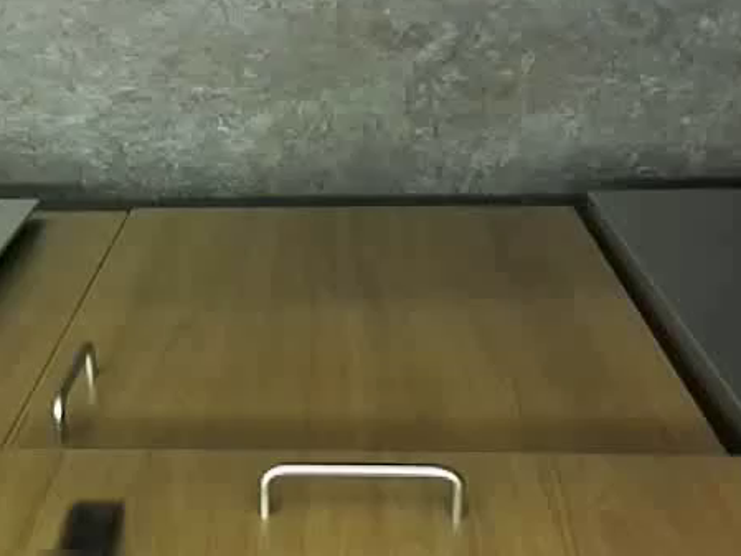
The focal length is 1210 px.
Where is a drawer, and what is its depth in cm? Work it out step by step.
Location: (377, 327)
Edges: (72, 326), (650, 330)
Size in pixels = sqrt((650 - 72)^2 + (330 - 326)^2) = 578 px
True size: about 43.0 cm
Depth = focal length * true size / size in pixels = 1210 * 43.0 / 578 = 90.0 cm
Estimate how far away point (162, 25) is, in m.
1.243
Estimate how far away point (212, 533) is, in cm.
64.1
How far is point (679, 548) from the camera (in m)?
0.603
